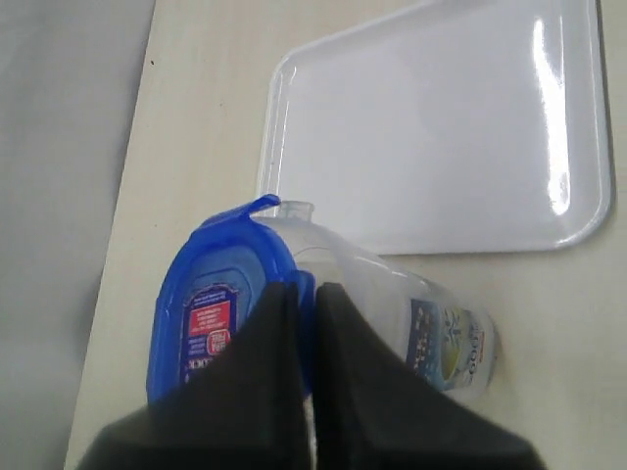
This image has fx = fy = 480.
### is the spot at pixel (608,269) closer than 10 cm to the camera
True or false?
False

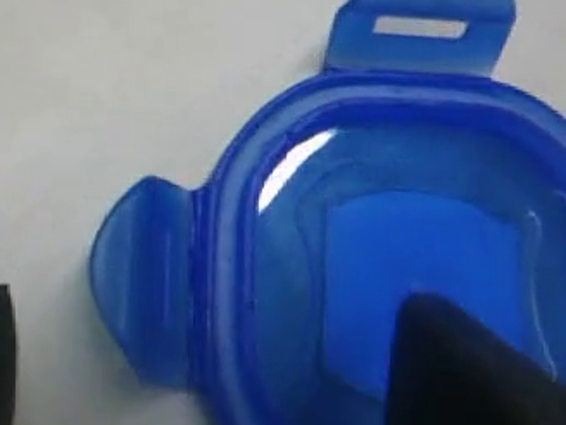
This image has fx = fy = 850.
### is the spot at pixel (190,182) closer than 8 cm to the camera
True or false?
False

